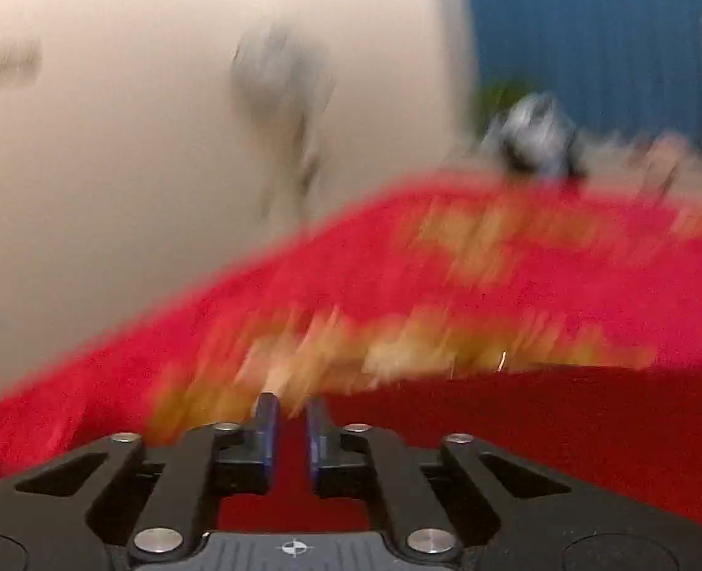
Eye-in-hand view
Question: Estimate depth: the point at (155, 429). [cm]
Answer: 37.2

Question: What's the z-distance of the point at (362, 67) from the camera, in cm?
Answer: 183.9

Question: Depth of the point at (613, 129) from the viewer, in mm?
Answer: 2002

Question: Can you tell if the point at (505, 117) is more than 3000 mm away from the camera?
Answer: no

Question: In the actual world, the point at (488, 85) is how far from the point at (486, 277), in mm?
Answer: 1692

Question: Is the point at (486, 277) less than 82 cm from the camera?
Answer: yes

